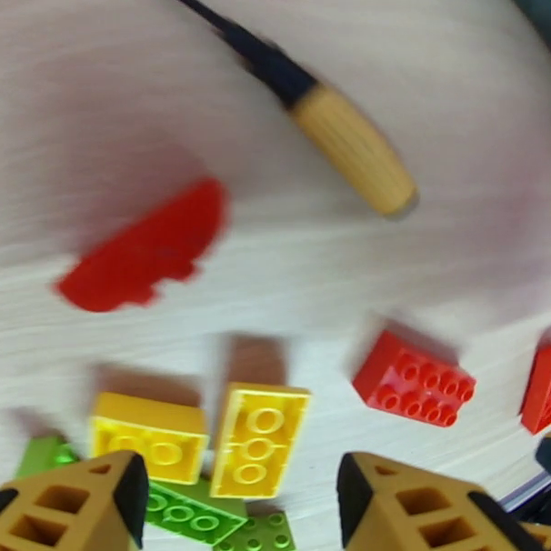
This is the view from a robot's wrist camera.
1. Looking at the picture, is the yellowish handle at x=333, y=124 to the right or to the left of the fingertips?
Right
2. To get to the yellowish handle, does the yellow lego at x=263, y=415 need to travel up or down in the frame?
Up
